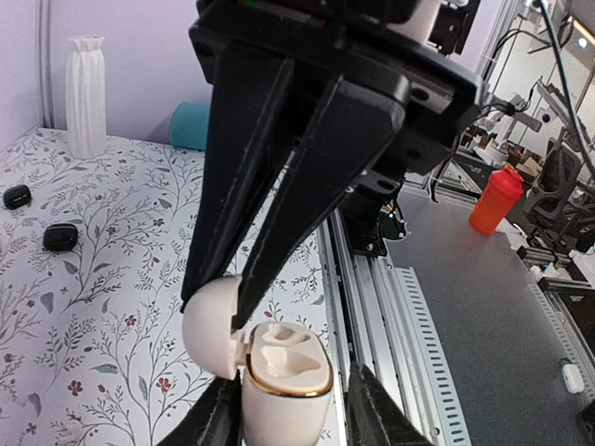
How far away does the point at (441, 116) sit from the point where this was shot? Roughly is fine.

About 95 millimetres

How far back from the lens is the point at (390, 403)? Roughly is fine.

About 69 millimetres

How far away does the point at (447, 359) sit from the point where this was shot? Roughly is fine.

About 377 millimetres

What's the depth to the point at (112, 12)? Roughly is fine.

About 511 millimetres

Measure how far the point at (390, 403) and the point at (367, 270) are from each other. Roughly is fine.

About 431 millimetres

